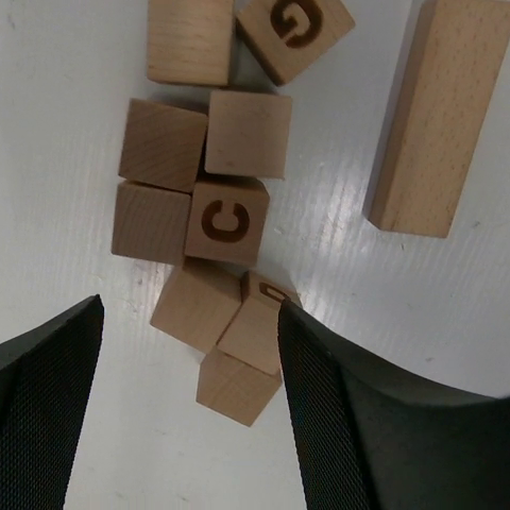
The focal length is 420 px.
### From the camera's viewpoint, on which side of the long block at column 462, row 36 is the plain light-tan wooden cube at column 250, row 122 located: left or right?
left

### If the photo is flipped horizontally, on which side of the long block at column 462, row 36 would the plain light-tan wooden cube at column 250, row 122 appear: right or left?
right

